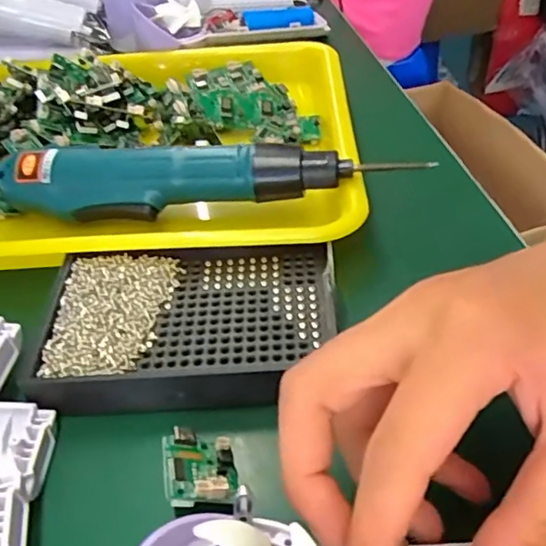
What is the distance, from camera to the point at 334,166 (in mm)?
318

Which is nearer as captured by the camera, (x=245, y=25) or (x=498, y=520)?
(x=498, y=520)

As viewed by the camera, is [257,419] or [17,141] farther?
[17,141]

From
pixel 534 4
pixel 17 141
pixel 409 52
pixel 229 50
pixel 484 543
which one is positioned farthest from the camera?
pixel 534 4

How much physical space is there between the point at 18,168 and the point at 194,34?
218mm

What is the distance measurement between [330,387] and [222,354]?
9.2 cm

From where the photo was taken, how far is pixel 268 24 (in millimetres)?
508

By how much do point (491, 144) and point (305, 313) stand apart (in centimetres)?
96.8

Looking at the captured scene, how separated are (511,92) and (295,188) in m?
1.553

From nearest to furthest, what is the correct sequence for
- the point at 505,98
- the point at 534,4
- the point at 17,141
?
the point at 17,141 → the point at 534,4 → the point at 505,98

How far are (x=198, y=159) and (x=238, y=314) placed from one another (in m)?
0.097

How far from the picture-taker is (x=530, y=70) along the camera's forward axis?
1511 mm

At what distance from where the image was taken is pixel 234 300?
0.284 m

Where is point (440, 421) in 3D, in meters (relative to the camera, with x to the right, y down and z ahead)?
(0.045, 0.040, 0.158)

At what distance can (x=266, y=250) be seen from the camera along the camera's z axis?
0.301m

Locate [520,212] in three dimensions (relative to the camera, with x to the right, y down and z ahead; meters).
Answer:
(0.484, -0.118, 1.139)

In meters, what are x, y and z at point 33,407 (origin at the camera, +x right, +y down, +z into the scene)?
(-0.101, 0.057, 0.246)

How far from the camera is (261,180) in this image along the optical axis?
0.323 meters

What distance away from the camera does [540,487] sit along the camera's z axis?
0.164 metres

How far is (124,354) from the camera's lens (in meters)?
0.262

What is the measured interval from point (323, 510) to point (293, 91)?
380mm

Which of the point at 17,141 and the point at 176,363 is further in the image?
the point at 17,141

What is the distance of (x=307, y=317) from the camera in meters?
0.273
